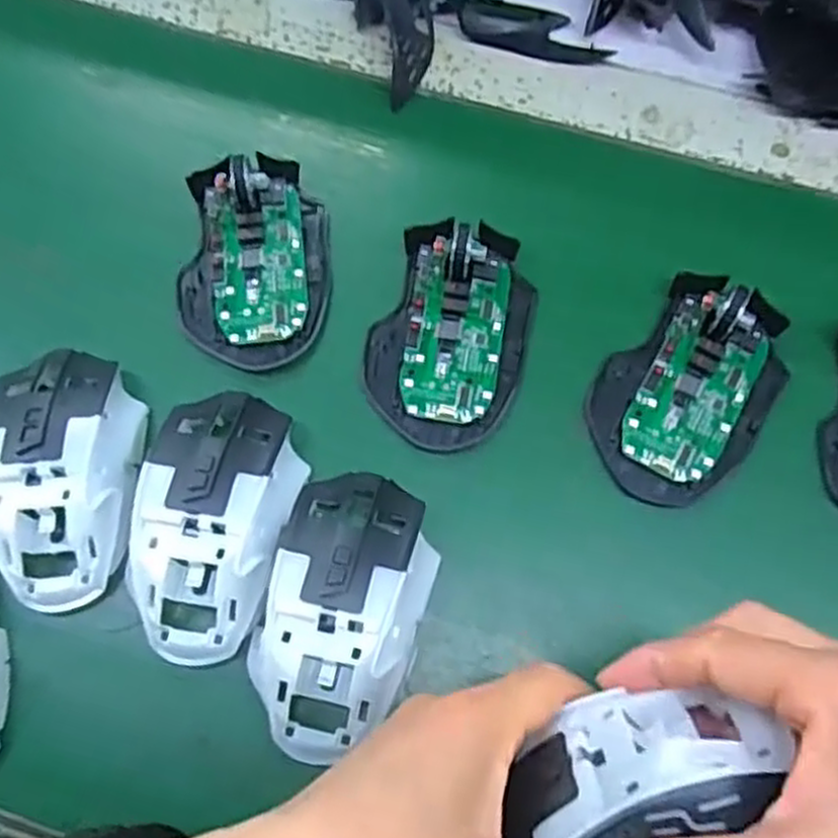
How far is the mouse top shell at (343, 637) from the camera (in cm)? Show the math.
Endpoints: (382, 476), (299, 762)
True size ≈ 12.2 cm
Apparent size = √((382 − 299)² + (762 − 476)²) = 298 px
Focal length ≈ 800 px
Distance = focal length × true size ÷ apparent size = 800 × 12.2 ÷ 298 = 32.8 cm
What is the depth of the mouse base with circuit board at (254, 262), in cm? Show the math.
Endpoints: (256, 152), (256, 373)
True size ≈ 10.9 cm
Apparent size = 373 − 152 = 221 px
Distance = focal length × true size ÷ apparent size = 800 × 10.9 ÷ 221 = 39.5 cm
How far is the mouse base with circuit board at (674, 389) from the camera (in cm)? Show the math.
Endpoints: (767, 300), (615, 483)
True size ≈ 11.0 cm
Apparent size = √((767 − 615)² + (483 − 300)²) = 238 px
Distance = focal length × true size ÷ apparent size = 800 × 11.0 ÷ 238 = 37.0 cm
